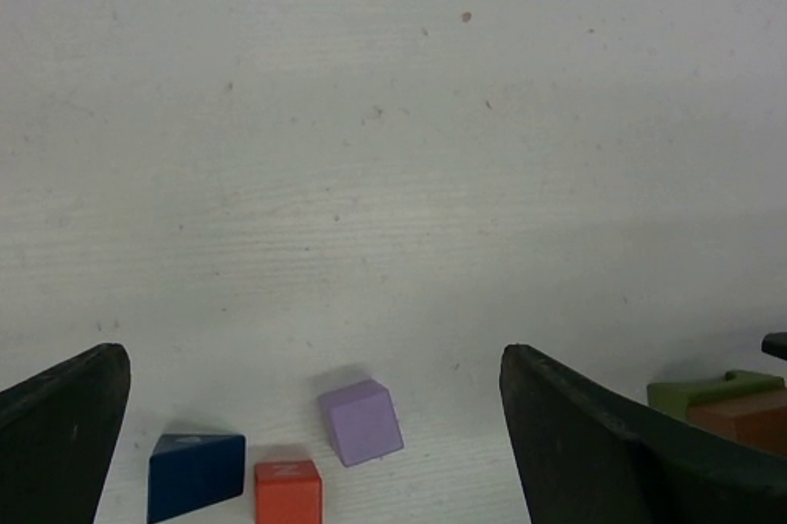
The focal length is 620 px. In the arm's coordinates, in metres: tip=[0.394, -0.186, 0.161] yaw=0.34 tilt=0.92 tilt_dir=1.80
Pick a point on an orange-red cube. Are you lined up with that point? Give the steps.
Orange-red cube: pixel (288, 504)
Spot straight below the gripper: (275, 358)
Error right in the image ≈ 0.005 m
Error up in the image ≈ -0.063 m
Image right, in the arm's axes = (cos(yaw), sin(yaw)) = (cos(0.34), sin(0.34)) = (0.943, 0.333)
Image up, in the arm's axes = (-sin(yaw), cos(yaw)) = (-0.333, 0.943)
Move = error right × image right + error up × image up = 0.005 × (0.943, 0.333) + (-0.063) × (-0.333, 0.943) = (0.026, -0.058) m
New position = tip + move = (0.394, -0.186) + (0.026, -0.058) = (0.420, -0.244) m
Length of the move = √(0.026² + (-0.058)²) = 0.064 m
Lined up (within 0.02 m)? 0.064 ≥ 0.02, so no
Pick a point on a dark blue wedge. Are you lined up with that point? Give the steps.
Dark blue wedge: pixel (196, 473)
Spot straight below the gripper: (275, 358)
Error right in the image ≈ -0.036 m
Error up in the image ≈ -0.050 m
Image right, in the arm's axes = (cos(yaw), sin(yaw)) = (cos(0.34), sin(0.34)) = (0.943, 0.333)
Image up, in the arm's axes = (-sin(yaw), cos(yaw)) = (-0.333, 0.943)
Move = error right × image right + error up × image up = -0.036 × (0.943, 0.333) + (-0.050) × (-0.333, 0.943) = (-0.017, -0.059) m
New position = tip + move = (0.394, -0.186) + (-0.017, -0.059) = (0.377, -0.245) m
Length of the move = √((-0.017)² + (-0.059)²) = 0.061 m
Lined up (within 0.02 m)? 0.061 ≥ 0.02, so no
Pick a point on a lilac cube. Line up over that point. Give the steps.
Lilac cube: pixel (360, 421)
Spot straight below the gripper: (275, 358)
Error right in the image ≈ 0.038 m
Error up in the image ≈ -0.027 m
Image right, in the arm's axes = (cos(yaw), sin(yaw)) = (cos(0.34), sin(0.34)) = (0.943, 0.333)
Image up, in the arm's axes = (-sin(yaw), cos(yaw)) = (-0.333, 0.943)
Move = error right × image right + error up × image up = 0.038 × (0.943, 0.333) + (-0.027) × (-0.333, 0.943) = (0.045, -0.013) m
New position = tip + move = (0.394, -0.186) + (0.045, -0.013) = (0.439, -0.199) m
Length of the move = √(0.045² + (-0.013)²) = 0.047 m
Already lined up (within 0.02 m)? 0.047 ≥ 0.02, so no
